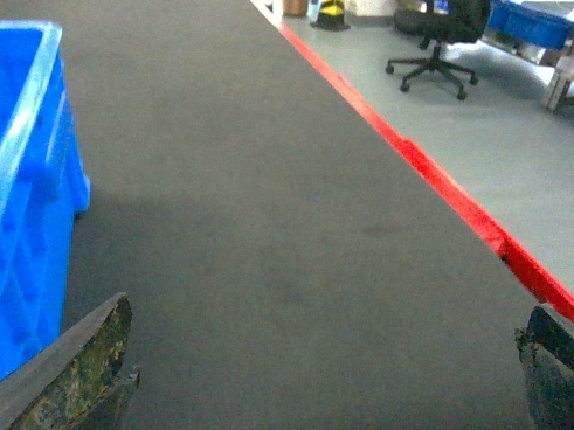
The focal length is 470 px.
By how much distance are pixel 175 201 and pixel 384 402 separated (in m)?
0.298

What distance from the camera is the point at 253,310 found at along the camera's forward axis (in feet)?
1.298

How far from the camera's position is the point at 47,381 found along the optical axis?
0.237 ft

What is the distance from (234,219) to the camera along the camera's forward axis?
1.631 ft

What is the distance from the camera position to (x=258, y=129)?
68.7cm

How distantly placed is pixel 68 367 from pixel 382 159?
58.9 cm

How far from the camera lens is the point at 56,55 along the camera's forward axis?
35.8cm

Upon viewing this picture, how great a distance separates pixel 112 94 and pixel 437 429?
0.672 metres

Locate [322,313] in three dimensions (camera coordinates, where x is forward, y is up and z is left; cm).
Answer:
(40.0, -8.3, -2.9)

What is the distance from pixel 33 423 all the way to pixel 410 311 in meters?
0.377

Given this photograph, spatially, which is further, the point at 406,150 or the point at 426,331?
the point at 406,150

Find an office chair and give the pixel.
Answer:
[454, 6]

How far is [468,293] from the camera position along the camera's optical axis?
437mm

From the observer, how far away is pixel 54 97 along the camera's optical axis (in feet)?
1.104

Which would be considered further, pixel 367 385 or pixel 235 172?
pixel 235 172

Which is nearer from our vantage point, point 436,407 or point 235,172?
point 436,407

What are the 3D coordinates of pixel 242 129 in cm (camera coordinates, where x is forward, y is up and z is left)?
(68.3, 12.5, 6.6)

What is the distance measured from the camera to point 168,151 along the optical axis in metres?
0.609
